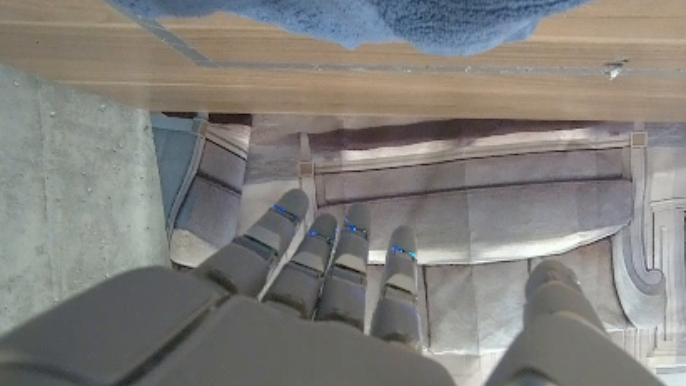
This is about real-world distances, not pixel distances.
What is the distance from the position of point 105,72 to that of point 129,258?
28.1 centimetres

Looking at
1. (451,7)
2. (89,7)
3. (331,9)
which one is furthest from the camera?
(89,7)

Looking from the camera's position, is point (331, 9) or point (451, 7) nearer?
point (451, 7)

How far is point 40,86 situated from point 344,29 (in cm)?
45.0

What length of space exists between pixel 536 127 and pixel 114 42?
587mm

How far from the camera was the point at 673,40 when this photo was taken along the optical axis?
11.31 inches

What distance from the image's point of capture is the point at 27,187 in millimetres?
494

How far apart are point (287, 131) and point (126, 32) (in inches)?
12.97

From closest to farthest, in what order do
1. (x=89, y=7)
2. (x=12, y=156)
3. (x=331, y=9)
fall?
(x=331, y=9) < (x=89, y=7) < (x=12, y=156)

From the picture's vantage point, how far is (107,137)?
2.033ft

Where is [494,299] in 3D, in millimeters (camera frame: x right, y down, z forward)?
(266, 172, 599)

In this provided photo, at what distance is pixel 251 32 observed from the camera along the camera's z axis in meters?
0.338

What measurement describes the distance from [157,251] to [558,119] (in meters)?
0.720

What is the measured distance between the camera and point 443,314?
0.627 metres

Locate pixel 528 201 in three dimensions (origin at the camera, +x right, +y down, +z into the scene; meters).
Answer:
(0.324, 0.013, 0.606)

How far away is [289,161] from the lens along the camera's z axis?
67.4 centimetres

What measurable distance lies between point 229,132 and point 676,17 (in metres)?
0.604

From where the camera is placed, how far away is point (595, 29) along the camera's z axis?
27.8 centimetres

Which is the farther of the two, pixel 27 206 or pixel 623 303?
pixel 623 303

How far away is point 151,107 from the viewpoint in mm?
671

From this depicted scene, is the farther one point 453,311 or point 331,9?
point 453,311

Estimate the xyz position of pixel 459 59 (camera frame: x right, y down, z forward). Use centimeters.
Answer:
(11.6, -11.9, 36.1)

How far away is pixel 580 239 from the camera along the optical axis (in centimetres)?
60.2
